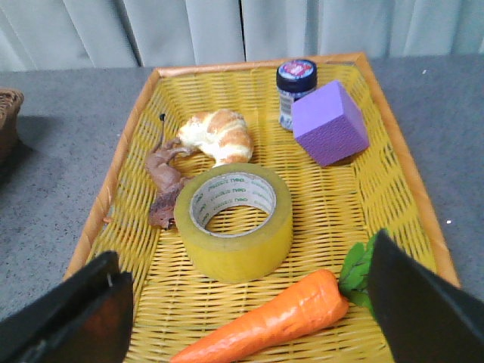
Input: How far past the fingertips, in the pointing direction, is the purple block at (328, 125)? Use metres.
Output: 0.277
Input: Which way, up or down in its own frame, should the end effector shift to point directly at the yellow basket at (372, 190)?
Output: down
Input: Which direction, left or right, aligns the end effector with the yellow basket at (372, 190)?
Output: right
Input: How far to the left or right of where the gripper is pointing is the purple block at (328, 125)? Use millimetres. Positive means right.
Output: +86
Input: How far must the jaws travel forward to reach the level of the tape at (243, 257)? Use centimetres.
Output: 17.2
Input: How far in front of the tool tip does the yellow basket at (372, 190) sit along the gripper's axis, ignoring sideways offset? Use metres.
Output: 0.248
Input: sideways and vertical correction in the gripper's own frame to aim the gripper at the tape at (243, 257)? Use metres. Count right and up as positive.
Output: [-0.001, -0.107]
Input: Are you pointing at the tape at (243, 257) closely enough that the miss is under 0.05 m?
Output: no
